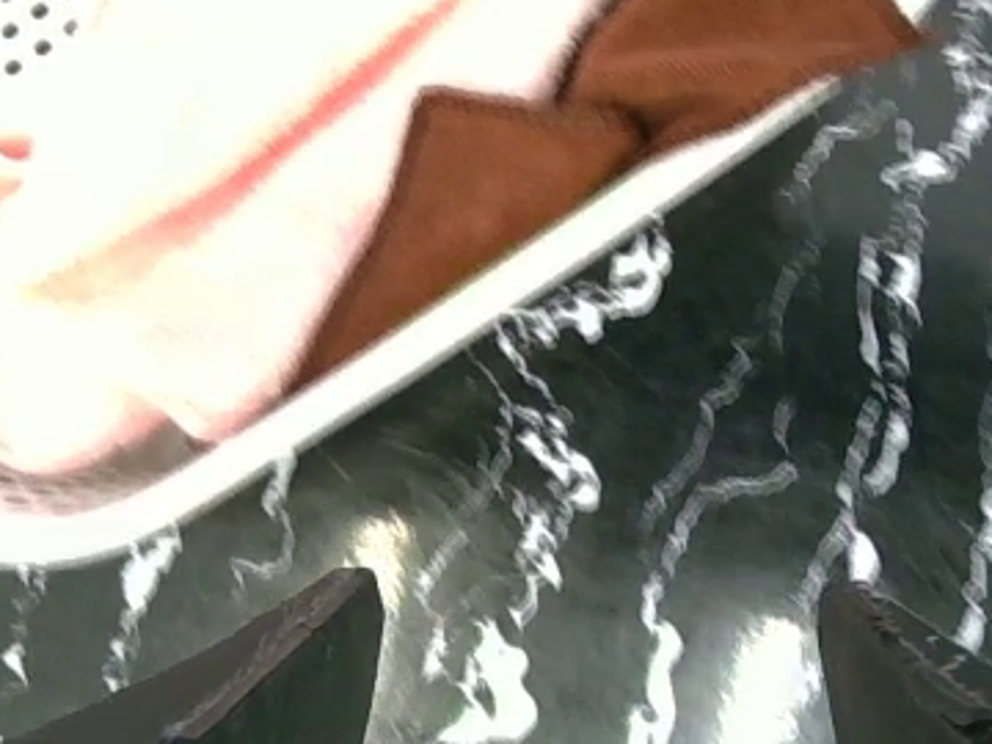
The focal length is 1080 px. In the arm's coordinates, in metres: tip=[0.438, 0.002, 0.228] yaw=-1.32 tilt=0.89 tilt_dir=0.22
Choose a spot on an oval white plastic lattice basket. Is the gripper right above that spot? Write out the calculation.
Oval white plastic lattice basket: pixel (4, 20)
Spot straight below the gripper: (578, 544)
Error right in the image ≈ -0.194 m
Error up in the image ≈ 0.171 m
Image right, in the arm's axes = (cos(yaw), sin(yaw)) = (cos(-1.32), sin(-1.32)) = (0.248, -0.969)
Image up, in the arm's axes = (-sin(yaw), cos(yaw)) = (0.969, 0.248)
Move = error right × image right + error up × image up = -0.194 × (0.248, -0.969) + 0.171 × (0.969, 0.248) = (0.118, 0.230) m
New position = tip + move = (0.438, 0.002) + (0.118, 0.230) = (0.556, 0.232) m
Distance to move = √(0.118² + 0.230²) = 0.259 m
Lined up (within 0.02 m)? 0.259 ≥ 0.02, so no
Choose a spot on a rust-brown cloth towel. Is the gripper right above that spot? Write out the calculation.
Rust-brown cloth towel: pixel (475, 172)
Spot straight below the gripper: (578, 544)
Error right in the image ≈ -0.030 m
Error up in the image ≈ 0.102 m
Image right, in the arm's axes = (cos(yaw), sin(yaw)) = (cos(-1.32), sin(-1.32)) = (0.248, -0.969)
Image up, in the arm's axes = (-sin(yaw), cos(yaw)) = (0.969, 0.248)
Move = error right × image right + error up × image up = -0.030 × (0.248, -0.969) + 0.102 × (0.969, 0.248) = (0.091, 0.054) m
New position = tip + move = (0.438, 0.002) + (0.091, 0.054) = (0.529, 0.056) m
Distance to move = √(0.091² + 0.054²) = 0.106 m
Lined up (within 0.02 m)? 0.106 ≥ 0.02, so no
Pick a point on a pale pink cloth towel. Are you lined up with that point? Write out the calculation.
Pale pink cloth towel: pixel (197, 216)
Spot straight below the gripper: (578, 544)
Error right in the image ≈ -0.109 m
Error up in the image ≈ 0.093 m
Image right, in the arm's axes = (cos(yaw), sin(yaw)) = (cos(-1.32), sin(-1.32)) = (0.248, -0.969)
Image up, in the arm's axes = (-sin(yaw), cos(yaw)) = (0.969, 0.248)
Move = error right × image right + error up × image up = -0.109 × (0.248, -0.969) + 0.093 × (0.969, 0.248) = (0.063, 0.129) m
New position = tip + move = (0.438, 0.002) + (0.063, 0.129) = (0.501, 0.131) m
Distance to move = √(0.063² + 0.129²) = 0.144 m
Lined up (within 0.02 m)? 0.144 ≥ 0.02, so no
